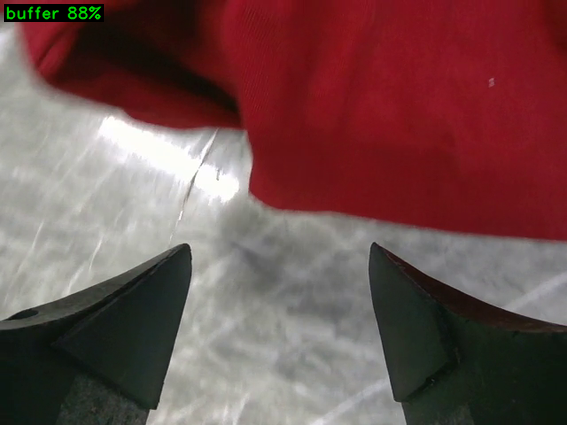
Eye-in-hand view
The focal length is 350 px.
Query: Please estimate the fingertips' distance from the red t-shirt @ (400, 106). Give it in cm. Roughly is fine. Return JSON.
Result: {"answer_cm": 8}
